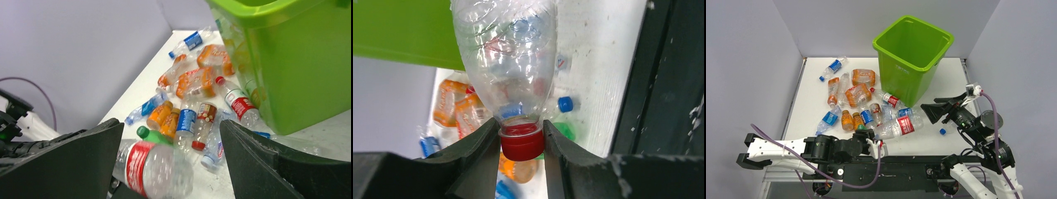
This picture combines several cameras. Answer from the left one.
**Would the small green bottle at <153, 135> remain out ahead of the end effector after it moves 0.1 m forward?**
Yep.

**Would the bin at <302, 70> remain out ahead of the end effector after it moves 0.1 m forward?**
Yep.

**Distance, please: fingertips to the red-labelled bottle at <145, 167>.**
Approximately 10.2 cm.

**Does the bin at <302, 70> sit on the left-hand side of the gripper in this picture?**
Nope.

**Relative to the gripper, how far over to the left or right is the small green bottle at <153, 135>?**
5.4 cm left.

